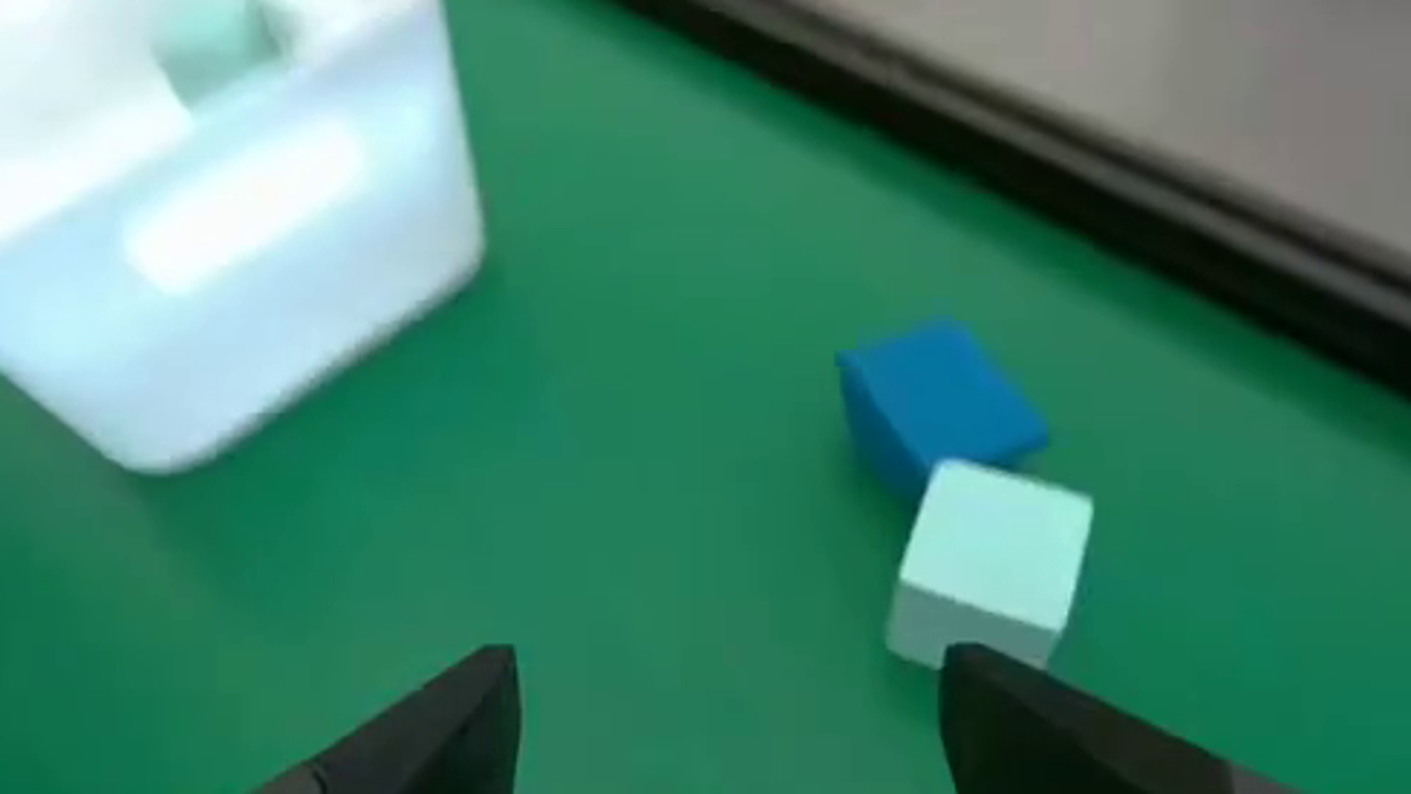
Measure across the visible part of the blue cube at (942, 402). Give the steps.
Real size ≈ 3.4 cm
Endpoints: (851, 433), (1007, 381)
Apparent size = √((1007 − 851)² + (433 − 381)²) = 164 px
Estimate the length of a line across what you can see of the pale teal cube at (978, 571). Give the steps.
Real size ≈ 2.9 cm
Endpoints: (903, 552), (1073, 595)
Apparent size = √((1073 − 903)² + (595 − 552)²) = 175 px
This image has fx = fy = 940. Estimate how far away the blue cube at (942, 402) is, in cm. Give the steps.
Distance = focal length × real size ÷ apparent size = 940 × 3.4 ÷ 164 = 19.5 cm
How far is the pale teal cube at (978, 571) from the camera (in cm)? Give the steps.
Distance = focal length × real size ÷ apparent size = 940 × 2.9 ÷ 175 = 15.6 cm
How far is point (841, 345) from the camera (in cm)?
23.4
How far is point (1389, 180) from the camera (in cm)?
23.9
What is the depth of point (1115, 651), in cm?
18.3
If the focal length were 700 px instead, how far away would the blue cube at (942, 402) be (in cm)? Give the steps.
Distance = focal length × real size ÷ apparent size = 700 × 3.4 ÷ 164 = 14.5 cm
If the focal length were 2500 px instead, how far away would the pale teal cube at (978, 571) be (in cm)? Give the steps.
Distance = focal length × real size ÷ apparent size = 2500 × 2.9 ÷ 175 = 41.4 cm
